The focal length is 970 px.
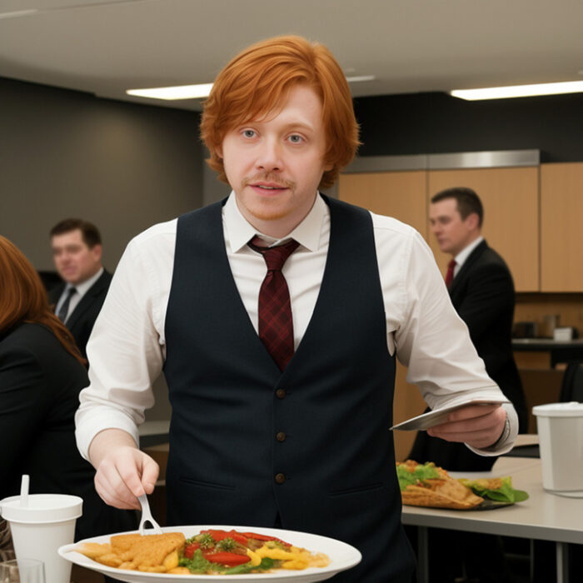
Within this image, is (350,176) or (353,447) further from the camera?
(350,176)

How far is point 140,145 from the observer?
7.77 meters

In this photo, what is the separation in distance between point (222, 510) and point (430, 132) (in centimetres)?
689

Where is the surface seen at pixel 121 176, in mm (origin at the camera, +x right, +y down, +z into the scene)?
(-1323, -890, 7570)

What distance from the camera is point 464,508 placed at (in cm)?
253

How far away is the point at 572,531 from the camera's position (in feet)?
7.72

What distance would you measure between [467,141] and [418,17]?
10.2 feet

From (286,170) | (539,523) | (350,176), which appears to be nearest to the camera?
(286,170)

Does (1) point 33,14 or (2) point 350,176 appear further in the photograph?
(2) point 350,176

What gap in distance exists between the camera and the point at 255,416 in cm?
157

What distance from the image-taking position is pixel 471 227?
15.3 feet

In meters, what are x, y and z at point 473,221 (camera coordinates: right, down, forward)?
(0.87, -0.33, 4.65)

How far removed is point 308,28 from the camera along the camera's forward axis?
5.38 meters

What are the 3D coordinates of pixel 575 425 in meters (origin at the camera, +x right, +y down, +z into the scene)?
(0.80, 0.38, 2.76)

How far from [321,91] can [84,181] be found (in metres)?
5.97

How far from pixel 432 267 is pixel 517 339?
6.15 metres

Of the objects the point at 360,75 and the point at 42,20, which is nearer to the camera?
the point at 42,20

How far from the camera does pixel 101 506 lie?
244 cm

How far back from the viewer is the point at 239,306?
5.33 ft

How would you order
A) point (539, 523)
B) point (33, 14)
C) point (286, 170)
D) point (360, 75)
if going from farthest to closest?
point (360, 75) > point (33, 14) > point (539, 523) > point (286, 170)

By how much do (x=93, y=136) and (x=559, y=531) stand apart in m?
5.77

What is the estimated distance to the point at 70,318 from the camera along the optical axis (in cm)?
517

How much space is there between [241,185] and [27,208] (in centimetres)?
561
